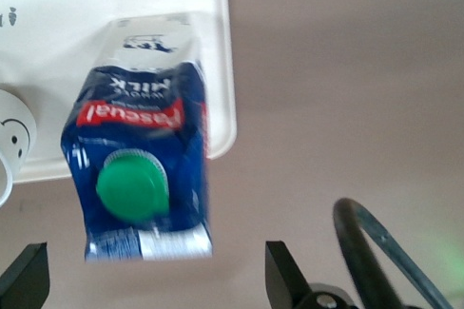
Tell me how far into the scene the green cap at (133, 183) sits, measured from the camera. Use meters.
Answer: Its depth is about 0.178 meters.
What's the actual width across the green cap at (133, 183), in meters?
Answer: I'd put it at 0.035 meters.
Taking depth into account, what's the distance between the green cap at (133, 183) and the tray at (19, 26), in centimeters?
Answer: Roughly 23.4 centimeters in a straight line.
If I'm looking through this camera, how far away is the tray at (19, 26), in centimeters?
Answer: The camera is 33.8 centimeters from the tray at (19, 26).
